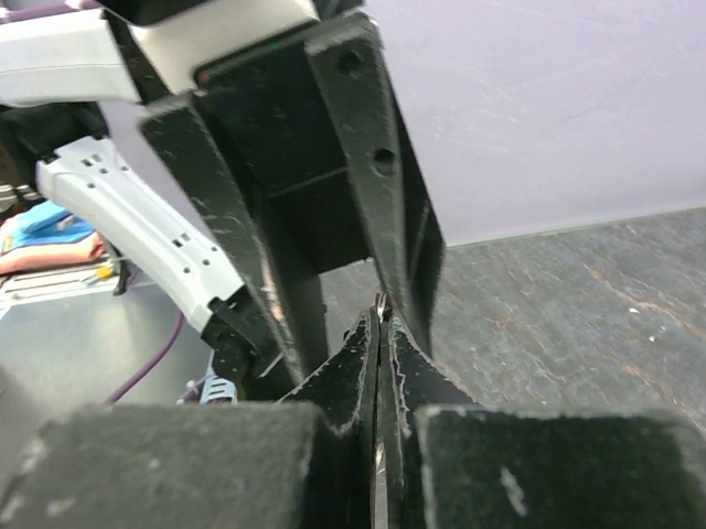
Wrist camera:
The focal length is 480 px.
sensor-to-spot at (455, 370) distance: 20 in
camera range to the spot at (138, 158): 27 in
Euclidean distance the spot at (682, 290) to the spot at (455, 370): 12 in
the spot at (434, 50) ↔ the spot at (143, 123) distance: 22 in
measured depth of the spot at (143, 123): 6 in
the spot at (560, 347) depth from viewpoint: 20 in
the spot at (682, 290) depth (from camera): 22 in
